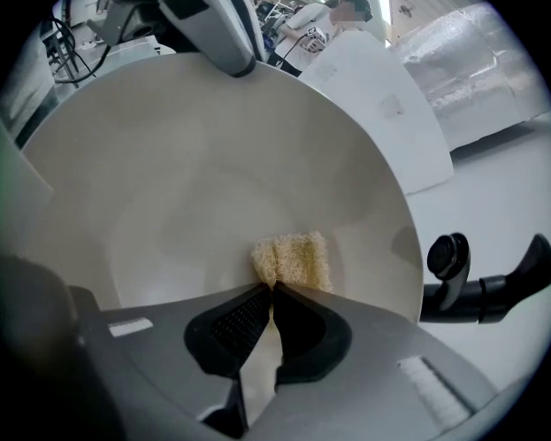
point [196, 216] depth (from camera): 9.4 centimeters
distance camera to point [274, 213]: 10.4 centimeters
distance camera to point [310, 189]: 10.4 centimeters
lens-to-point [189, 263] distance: 9.4 centimeters
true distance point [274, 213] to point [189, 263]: 8.0 centimeters
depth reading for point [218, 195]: 9.5 centimeters
